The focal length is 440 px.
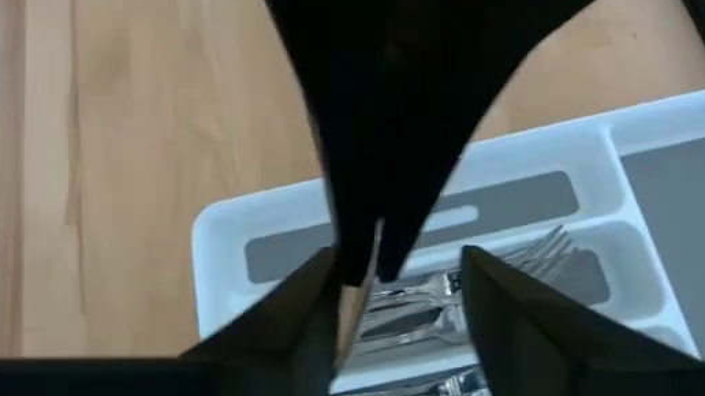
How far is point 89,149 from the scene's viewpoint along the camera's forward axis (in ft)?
1.135

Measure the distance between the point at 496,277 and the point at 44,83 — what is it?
0.416 m

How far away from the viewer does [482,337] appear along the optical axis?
3.64 inches

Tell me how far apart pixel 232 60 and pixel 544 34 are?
0.326 m

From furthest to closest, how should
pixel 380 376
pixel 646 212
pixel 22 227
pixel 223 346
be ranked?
pixel 22 227, pixel 646 212, pixel 380 376, pixel 223 346

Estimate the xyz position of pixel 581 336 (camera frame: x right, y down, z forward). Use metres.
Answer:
(0.034, 0.020, 0.065)

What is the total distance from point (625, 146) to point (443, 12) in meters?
0.286

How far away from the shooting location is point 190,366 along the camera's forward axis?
37 mm

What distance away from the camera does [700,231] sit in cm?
28.5

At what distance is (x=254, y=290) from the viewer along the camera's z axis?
300 millimetres

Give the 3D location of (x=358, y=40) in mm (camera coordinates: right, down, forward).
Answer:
(1, -23, 65)

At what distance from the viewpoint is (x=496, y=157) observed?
0.279 m

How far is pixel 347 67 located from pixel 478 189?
0.838ft

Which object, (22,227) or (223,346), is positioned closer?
(223,346)

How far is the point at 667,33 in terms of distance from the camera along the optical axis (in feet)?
1.079

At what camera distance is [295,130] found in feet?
1.100

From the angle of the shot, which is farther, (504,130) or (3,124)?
(3,124)

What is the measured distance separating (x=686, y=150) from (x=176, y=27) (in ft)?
1.320

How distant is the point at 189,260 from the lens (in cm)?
31.5

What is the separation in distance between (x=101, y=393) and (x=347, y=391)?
25.2 cm

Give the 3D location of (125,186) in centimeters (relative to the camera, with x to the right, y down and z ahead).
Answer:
(-17.3, -0.9, 33.5)

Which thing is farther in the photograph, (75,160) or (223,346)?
(75,160)

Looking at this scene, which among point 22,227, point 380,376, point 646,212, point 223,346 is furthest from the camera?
point 22,227
